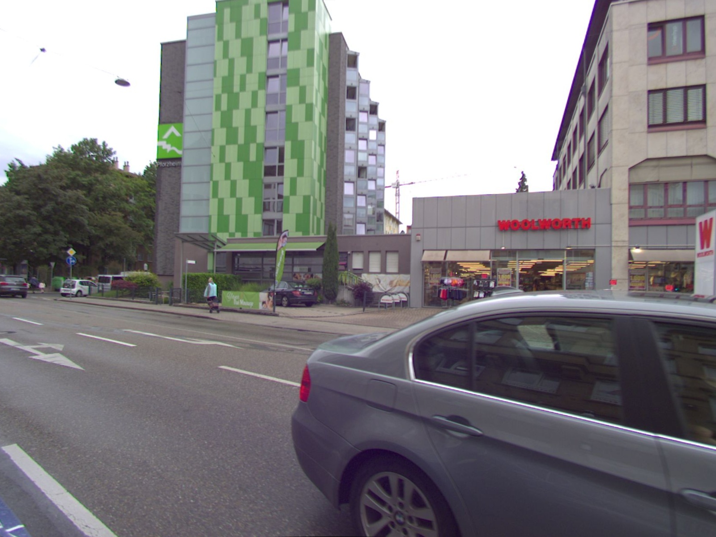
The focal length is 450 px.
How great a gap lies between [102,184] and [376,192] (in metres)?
36.9

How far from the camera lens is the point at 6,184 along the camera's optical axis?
53.0m

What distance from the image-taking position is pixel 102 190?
188ft

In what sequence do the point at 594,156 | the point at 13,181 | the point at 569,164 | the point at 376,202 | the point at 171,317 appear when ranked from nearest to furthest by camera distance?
the point at 171,317 → the point at 594,156 → the point at 569,164 → the point at 376,202 → the point at 13,181

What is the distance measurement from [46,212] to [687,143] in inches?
2125

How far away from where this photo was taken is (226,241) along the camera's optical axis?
30.6m

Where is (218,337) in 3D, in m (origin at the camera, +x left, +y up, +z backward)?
(3.61, -1.74, -11.33)

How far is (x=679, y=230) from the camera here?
2003 cm

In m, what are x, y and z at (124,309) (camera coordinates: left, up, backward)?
(12.78, -2.19, -23.63)

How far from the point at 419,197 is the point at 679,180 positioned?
11358 mm

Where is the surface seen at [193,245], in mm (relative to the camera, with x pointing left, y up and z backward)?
(11791, 1642, -31216)

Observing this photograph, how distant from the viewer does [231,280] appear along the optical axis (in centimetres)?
2888

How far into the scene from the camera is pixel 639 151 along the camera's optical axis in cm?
2061

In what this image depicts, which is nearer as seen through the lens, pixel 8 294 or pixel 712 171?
pixel 712 171

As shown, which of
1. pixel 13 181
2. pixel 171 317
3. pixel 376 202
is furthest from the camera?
pixel 13 181

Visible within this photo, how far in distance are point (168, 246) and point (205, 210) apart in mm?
5404

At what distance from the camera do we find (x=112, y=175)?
6161cm

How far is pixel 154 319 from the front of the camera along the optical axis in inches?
682

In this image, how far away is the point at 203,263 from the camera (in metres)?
33.4

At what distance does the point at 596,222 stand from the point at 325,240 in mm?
14833

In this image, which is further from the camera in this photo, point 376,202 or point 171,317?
point 376,202

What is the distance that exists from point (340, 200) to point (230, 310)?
16.8m

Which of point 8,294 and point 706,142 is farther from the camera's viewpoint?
point 8,294
